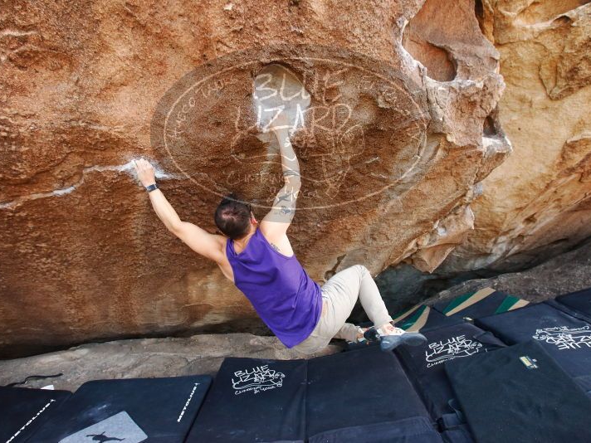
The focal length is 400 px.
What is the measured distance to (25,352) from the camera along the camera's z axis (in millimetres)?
2579

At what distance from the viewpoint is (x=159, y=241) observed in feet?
7.07

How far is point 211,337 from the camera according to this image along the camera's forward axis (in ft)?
8.91

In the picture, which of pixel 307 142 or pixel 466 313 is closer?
pixel 307 142

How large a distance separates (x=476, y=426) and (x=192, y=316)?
1.80m

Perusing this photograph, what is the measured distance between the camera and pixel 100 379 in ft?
7.47

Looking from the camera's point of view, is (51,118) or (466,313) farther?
(466,313)

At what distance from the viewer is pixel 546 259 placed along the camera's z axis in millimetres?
3804

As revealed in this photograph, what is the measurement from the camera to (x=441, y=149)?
205cm

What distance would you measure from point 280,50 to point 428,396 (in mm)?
1665

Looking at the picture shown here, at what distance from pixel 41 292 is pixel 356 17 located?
7.00 ft

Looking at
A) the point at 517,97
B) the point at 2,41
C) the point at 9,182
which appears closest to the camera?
the point at 2,41

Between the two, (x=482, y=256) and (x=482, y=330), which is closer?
(x=482, y=330)

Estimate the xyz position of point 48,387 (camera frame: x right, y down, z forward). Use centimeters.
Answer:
(-140, 94, 226)

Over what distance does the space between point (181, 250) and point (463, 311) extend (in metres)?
1.95

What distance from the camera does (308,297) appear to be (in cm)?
194

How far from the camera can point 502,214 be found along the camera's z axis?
308cm

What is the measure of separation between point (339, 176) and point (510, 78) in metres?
1.37

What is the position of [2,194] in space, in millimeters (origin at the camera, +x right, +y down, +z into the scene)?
(-1271, -117, 1735)

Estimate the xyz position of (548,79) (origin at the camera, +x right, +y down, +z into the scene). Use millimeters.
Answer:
(1541, -868, 2431)

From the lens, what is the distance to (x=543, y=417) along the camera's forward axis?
1.56 meters

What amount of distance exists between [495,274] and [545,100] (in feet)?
5.82

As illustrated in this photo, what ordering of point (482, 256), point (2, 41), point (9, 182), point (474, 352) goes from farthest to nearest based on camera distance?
point (482, 256) → point (474, 352) → point (9, 182) → point (2, 41)
